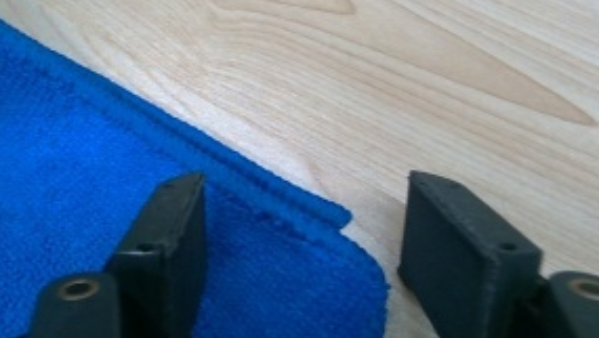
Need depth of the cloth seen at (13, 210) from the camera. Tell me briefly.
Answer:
The range from the camera to the cloth seen at (13, 210) is 9.4 cm.
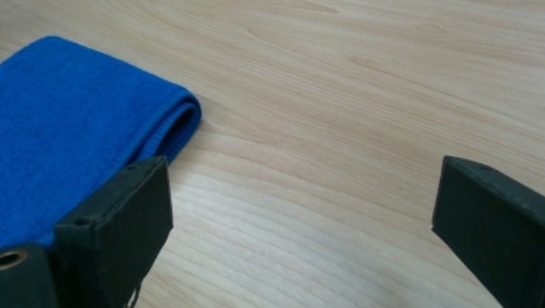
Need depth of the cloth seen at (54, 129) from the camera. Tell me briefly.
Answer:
The range from the camera to the cloth seen at (54, 129) is 18.6 cm.
